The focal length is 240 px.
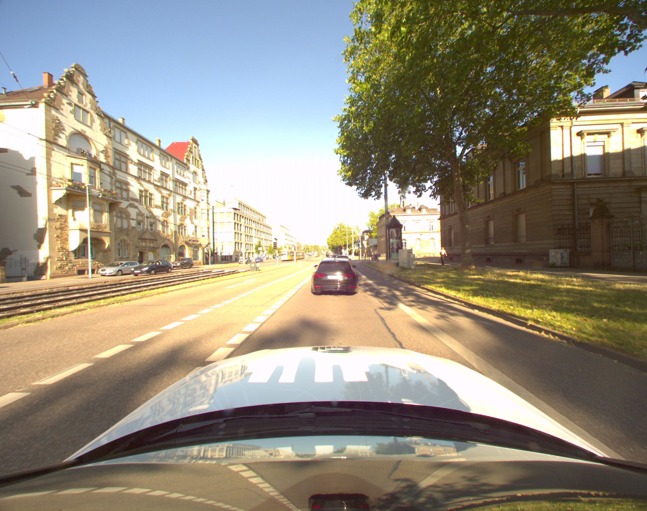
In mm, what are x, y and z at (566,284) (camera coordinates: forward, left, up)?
(8343, -8237, -1021)

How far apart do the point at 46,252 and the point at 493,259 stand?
40.2 meters

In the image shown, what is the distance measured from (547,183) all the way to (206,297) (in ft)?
67.0

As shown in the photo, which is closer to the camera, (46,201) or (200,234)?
(46,201)

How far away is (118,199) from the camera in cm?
2990

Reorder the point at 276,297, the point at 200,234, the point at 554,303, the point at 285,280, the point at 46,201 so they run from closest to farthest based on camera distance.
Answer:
the point at 554,303
the point at 276,297
the point at 285,280
the point at 46,201
the point at 200,234

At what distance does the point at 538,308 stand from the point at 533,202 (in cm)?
1514

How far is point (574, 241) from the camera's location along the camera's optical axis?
15.1m

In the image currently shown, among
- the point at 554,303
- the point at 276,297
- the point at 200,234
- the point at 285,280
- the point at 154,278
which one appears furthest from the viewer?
the point at 200,234

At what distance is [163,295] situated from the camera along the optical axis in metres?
9.41

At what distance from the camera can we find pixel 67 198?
23856mm

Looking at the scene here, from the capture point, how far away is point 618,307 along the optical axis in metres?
5.16

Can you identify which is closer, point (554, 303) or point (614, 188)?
point (554, 303)

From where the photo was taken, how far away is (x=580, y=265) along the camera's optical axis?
13.6m

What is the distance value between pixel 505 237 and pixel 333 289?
17.9 meters

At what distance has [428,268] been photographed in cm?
1847

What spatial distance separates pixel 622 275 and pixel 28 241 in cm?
4167

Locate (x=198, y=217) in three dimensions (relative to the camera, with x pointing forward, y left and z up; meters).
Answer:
(47.84, 25.51, 7.10)

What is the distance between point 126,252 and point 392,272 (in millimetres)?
33459

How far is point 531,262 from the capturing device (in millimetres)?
16886

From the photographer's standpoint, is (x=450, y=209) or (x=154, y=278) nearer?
(x=154, y=278)

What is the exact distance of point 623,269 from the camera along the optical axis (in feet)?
38.7

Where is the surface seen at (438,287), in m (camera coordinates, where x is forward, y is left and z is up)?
(9.80, -4.46, -1.32)
